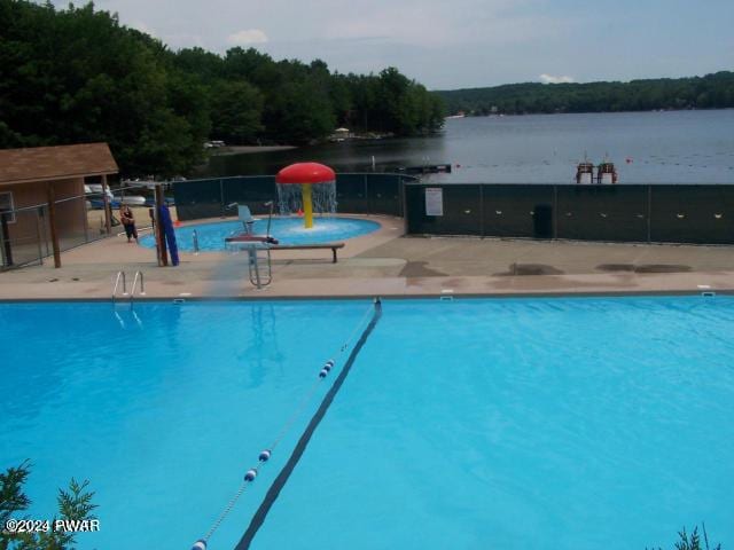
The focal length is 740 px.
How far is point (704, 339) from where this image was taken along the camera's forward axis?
13.6m

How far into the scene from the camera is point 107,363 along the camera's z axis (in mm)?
14242

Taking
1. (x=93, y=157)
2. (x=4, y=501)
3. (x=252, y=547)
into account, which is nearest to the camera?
(x=4, y=501)

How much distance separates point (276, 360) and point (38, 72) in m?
35.0

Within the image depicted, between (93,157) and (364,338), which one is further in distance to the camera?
(93,157)

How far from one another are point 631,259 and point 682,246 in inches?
86.9

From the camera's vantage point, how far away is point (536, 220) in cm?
2198

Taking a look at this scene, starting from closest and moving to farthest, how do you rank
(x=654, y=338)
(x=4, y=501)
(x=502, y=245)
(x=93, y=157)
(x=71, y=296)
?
(x=4, y=501) < (x=654, y=338) < (x=71, y=296) < (x=502, y=245) < (x=93, y=157)

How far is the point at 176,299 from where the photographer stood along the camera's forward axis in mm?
17484

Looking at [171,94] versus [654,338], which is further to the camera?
[171,94]

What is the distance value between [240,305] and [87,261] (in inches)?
320

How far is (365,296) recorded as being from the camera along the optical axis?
16.7 metres

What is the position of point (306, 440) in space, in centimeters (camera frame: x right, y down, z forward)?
(-84, 231, 1037)

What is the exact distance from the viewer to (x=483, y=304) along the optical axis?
16188mm

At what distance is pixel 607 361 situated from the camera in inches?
502

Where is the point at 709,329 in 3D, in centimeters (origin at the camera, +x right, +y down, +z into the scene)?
(649, 103, 1411)

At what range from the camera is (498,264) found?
1916 cm

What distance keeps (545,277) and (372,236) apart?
833cm

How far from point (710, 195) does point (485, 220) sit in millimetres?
6308

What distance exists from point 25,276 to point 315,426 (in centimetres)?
1344

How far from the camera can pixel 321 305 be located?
16.8 meters

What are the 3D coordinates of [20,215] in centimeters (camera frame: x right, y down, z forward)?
(-1194, -203, 2562)
